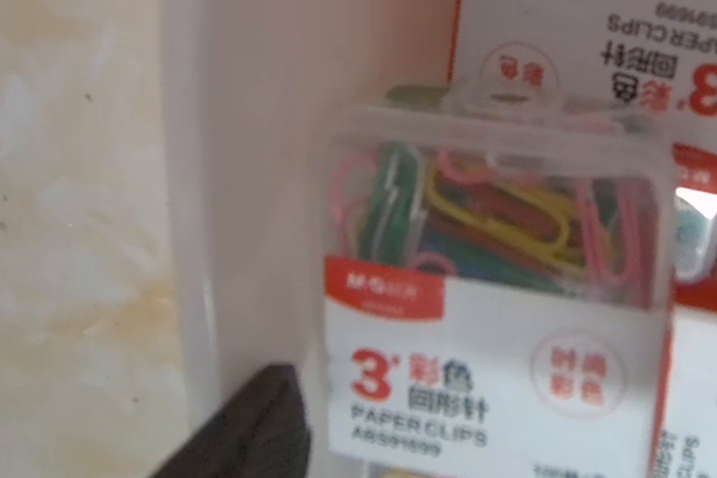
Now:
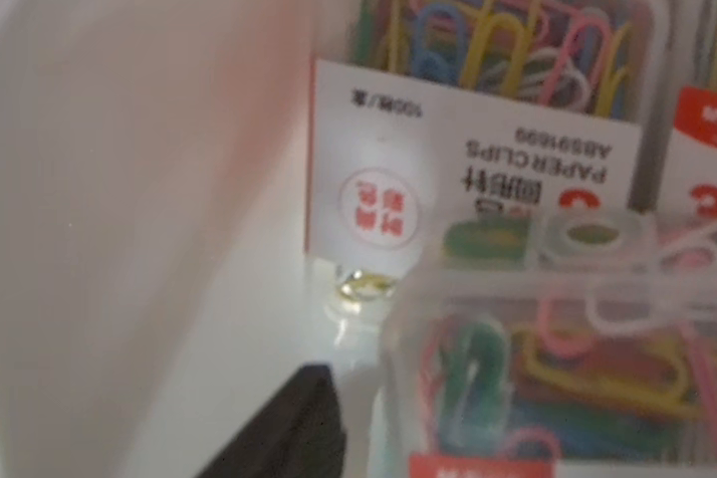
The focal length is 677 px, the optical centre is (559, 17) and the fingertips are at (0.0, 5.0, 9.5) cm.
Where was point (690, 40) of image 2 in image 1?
out of view
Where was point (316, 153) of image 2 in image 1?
[463, 26]
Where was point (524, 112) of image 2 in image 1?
out of view
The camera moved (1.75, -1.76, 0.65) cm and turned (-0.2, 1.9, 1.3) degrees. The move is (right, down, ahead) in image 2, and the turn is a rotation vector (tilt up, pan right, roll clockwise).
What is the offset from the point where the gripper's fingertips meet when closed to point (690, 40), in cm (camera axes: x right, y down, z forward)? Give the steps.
Same point in image 1: out of view, so can't triangulate
Depth ≈ 9.8 cm
Right of the camera = (x - centre x) × depth / focal length = (690 - 559) × 9.8 / 677 = 1.9 cm
Down from the camera = (y - centre y) × depth / focal length = (40 - 17) × 9.8 / 677 = 0.3 cm
Offset = (right, down, depth) - fingertips = (1.9, 0.3, 9.8) - (0.0, 5.0, 9.5) = (1.9, -4.7, 0.3) cm
Between the fingers? no
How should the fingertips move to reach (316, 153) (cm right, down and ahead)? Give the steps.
Same point in image 1: (463, 26)
Lens distortion: small
Without the rotation = (463, 26) rotated by (0.2, -1.9, -1.3) degrees = (440, 26)
Shift in y = 26 - 153 = -127 px
Pixels from centre = 26 - 17 = 9 px
Depth = (focal length × move down - pixels from centre × move ahead) / shift = (677 × (-1.76) - 9 × 0.65) / (-127) = (-1191.52 - 5.85) / (-127) = -1197.37 / (-127) = 9.4 cm
Right of the camera = (x - centre x) × depth / focal length = (316 - 559) × 9.4 / 677 = -3.4 cm
Down from the camera = (y - centre y) × depth / focal length = (153 - 17) × 9.4 / 677 = 1.9 cm
Offset = (right, down, depth) - fingertips = (-3.4, 1.9, 9.4) - (0.0, 5.0, 9.5) = (-3.4, -3.1, -0.1) cm
Between the fingers? no
